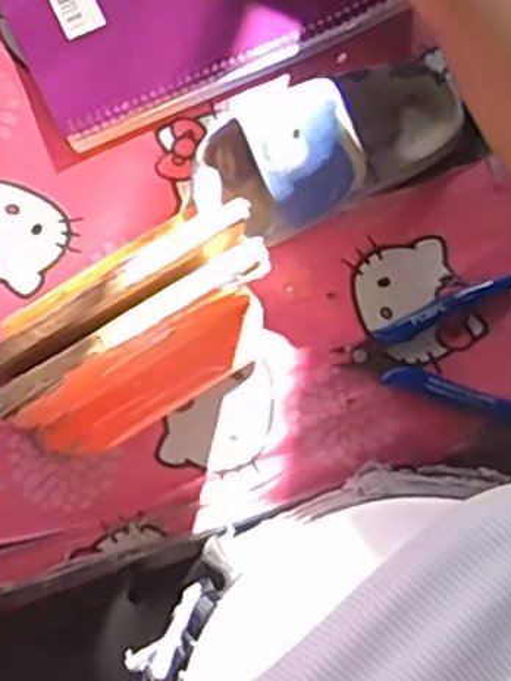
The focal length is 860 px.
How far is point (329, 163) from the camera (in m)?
0.49
